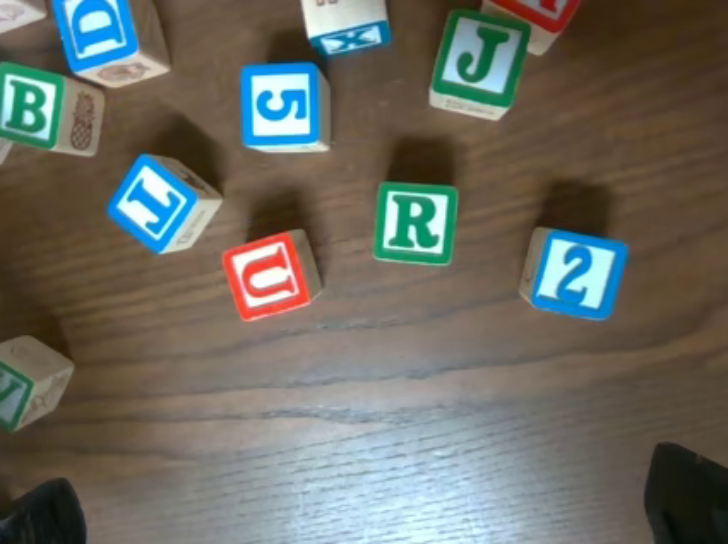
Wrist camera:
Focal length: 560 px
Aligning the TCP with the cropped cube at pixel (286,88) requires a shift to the left.
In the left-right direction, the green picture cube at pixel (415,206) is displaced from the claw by 1 in to the right.
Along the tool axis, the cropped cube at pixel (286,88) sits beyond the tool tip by 6 in.
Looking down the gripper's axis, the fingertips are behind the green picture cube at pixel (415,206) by 5 in.
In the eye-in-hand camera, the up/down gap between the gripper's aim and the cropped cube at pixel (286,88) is 2 in up.
